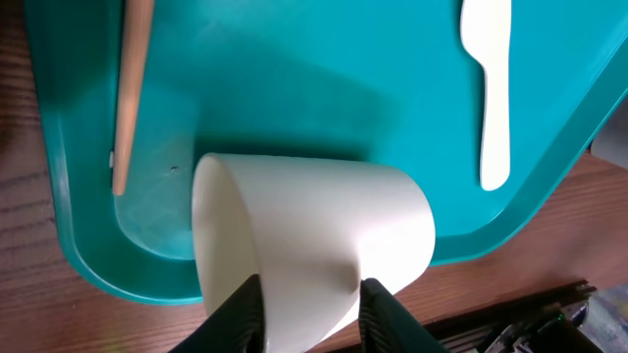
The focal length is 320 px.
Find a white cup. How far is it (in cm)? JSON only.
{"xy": [319, 224], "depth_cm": 10.1}
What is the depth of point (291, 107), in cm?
13.5
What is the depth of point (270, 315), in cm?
8.4
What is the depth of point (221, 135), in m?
0.130
